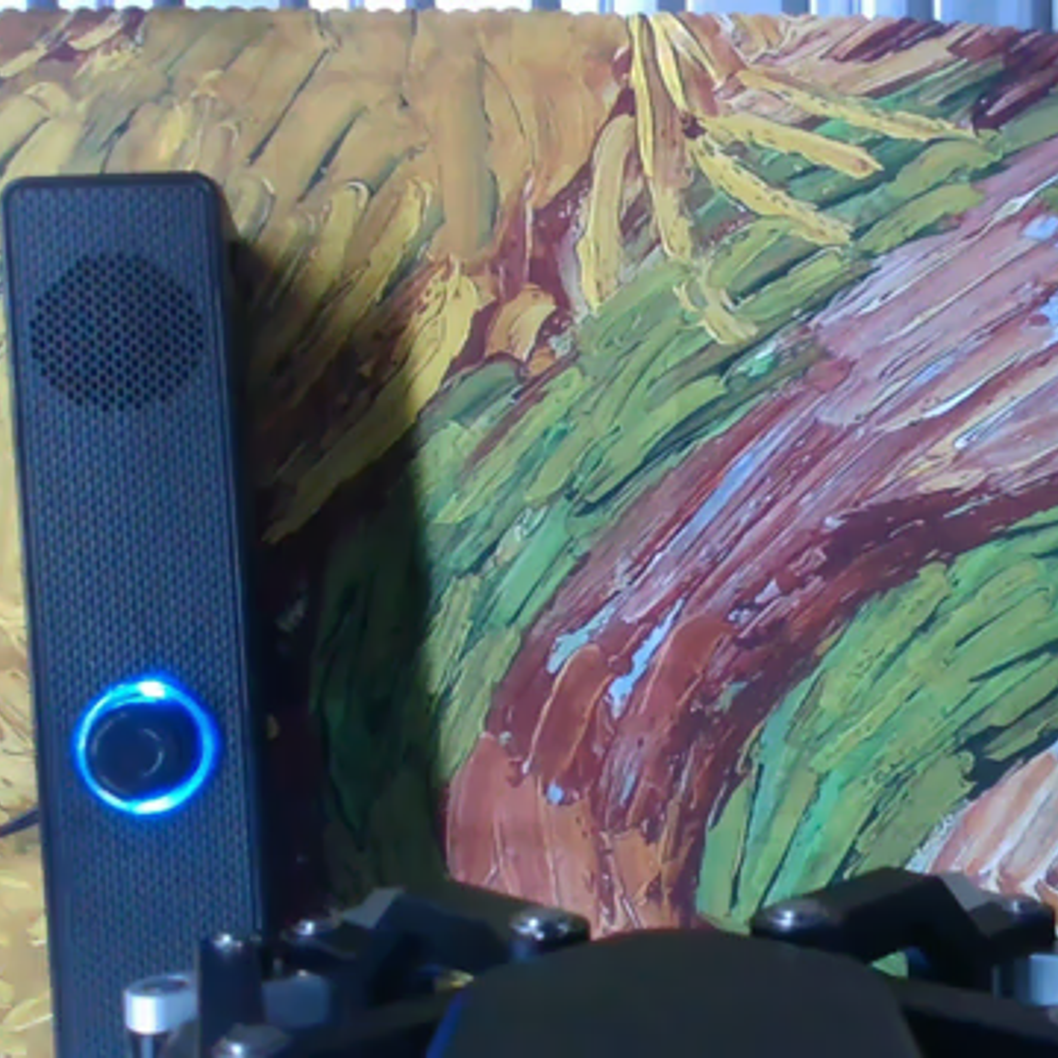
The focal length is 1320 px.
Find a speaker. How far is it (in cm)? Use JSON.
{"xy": [127, 368], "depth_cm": 36.4}
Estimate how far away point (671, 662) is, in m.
0.425
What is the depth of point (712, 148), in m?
0.425
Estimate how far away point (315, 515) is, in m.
0.423
